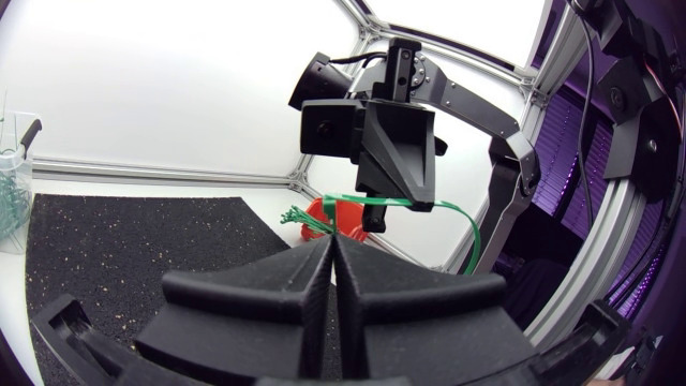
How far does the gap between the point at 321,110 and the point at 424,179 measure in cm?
11.0

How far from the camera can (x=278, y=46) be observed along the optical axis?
0.67 metres

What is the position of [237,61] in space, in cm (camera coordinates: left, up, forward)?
(27.1, 32.2, 60.0)

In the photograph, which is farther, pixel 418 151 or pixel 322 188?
pixel 322 188

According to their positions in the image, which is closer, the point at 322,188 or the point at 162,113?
the point at 162,113

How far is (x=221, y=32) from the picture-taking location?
51.3cm

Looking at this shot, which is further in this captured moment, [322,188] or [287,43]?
[322,188]

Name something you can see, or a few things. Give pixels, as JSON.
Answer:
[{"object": "tie", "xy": [477, 240]}]

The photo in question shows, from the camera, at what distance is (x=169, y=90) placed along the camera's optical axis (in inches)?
19.25

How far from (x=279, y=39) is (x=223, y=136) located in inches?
13.81

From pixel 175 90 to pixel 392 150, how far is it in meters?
0.61

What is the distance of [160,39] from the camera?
0.40 m

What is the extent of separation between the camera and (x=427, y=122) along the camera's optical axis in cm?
15.4

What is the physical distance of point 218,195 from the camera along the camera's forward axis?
667mm

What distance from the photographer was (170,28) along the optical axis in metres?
0.40

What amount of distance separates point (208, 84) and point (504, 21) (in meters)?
0.84

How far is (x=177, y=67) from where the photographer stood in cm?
47.3

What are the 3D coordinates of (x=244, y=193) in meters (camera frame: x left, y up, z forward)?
(0.292, -0.062, 0.768)
